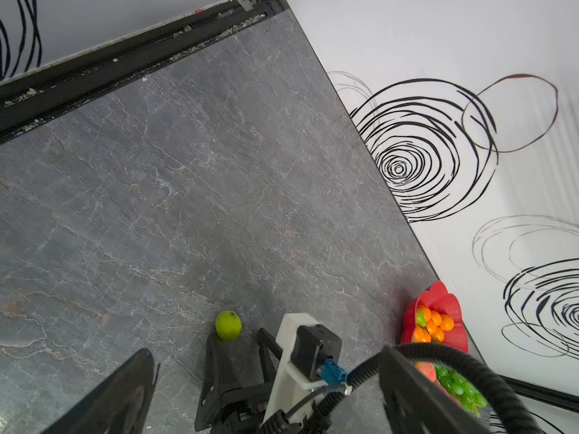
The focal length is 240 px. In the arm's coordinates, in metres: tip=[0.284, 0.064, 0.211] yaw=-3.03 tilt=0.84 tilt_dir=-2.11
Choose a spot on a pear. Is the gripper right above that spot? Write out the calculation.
Pear: at (228, 326)
Spot straight below the gripper: (157, 301)
Offset right in the picture ≈ 0.070 m
Offset up in the picture ≈ -0.028 m
Picture right, in the arm's axes = (cos(yaw), sin(yaw)) = (cos(-3.03), sin(-3.03)) = (-0.994, -0.111)
Picture up, in the arm's axes = (-sin(yaw), cos(yaw)) = (0.111, -0.994)
Move = offset right · picture right + offset up · picture up = 0.070 · (-0.994, -0.111) + (-0.028) · (0.111, -0.994) = (-0.073, 0.020) m
Goal = tip + move = (0.284, 0.064) + (-0.073, 0.020) = (0.211, 0.084) m
Distance to move = √((-0.073)² + 0.020²) = 0.076 m
Lined up (within 0.02 m)? 0.076 ≥ 0.02, so no
